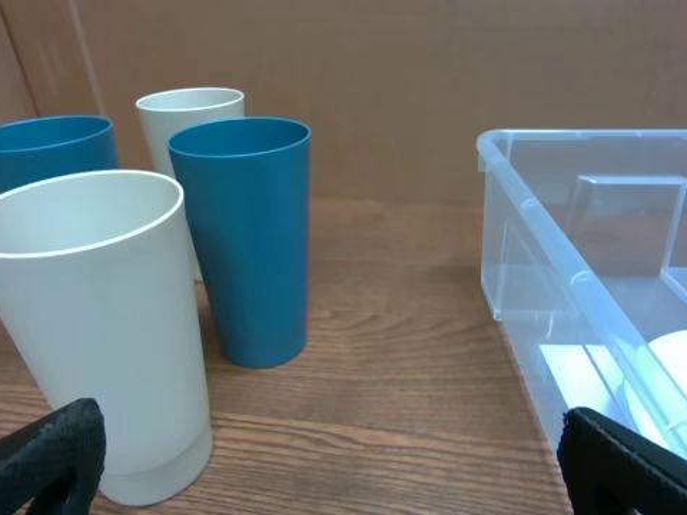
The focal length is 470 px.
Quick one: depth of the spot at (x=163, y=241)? The camera is 19.2 cm from the spot at (x=163, y=241).
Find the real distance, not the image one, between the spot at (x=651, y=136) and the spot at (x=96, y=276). About 40.6 cm, straight-line.
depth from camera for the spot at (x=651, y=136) Approximately 37.1 cm.
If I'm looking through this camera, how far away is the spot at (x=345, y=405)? I'd say 31.4 cm.
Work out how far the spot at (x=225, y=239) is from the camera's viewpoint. Approximately 28.5 cm.
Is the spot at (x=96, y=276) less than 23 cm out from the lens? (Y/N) Y
